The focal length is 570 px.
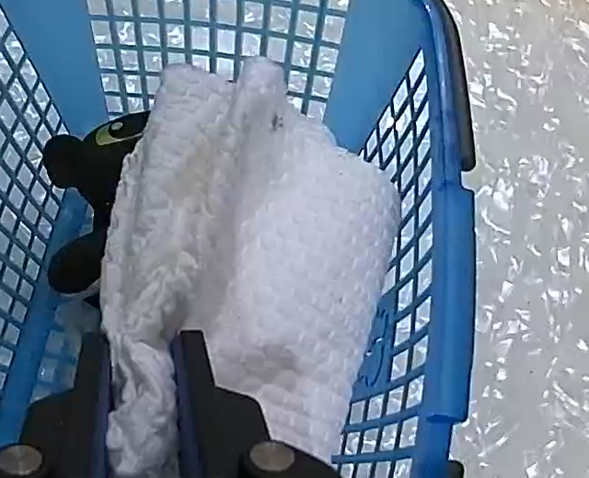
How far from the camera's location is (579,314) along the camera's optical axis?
28.6 cm

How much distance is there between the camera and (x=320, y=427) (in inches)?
5.68

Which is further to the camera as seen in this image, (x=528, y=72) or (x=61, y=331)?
(x=528, y=72)

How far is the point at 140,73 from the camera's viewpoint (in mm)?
234

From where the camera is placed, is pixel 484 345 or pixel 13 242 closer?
pixel 13 242

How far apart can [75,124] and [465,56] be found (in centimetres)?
25.2

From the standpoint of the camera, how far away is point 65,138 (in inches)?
8.69

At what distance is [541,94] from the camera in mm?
346

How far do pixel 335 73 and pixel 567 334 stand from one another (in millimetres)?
186

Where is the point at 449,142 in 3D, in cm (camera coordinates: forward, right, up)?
(16.2, 4.7, 2.7)

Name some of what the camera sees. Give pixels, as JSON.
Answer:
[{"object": "white quilted cloth", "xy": [248, 242]}]

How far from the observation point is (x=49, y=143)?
8.70 inches

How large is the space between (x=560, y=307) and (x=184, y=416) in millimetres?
253

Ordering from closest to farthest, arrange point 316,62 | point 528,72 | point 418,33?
1. point 418,33
2. point 316,62
3. point 528,72

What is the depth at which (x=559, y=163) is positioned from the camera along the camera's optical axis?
1.067ft

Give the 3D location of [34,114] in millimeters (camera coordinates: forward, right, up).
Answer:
(216, -108, 53)

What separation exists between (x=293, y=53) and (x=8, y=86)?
117 millimetres

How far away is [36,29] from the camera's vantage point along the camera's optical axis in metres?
0.19
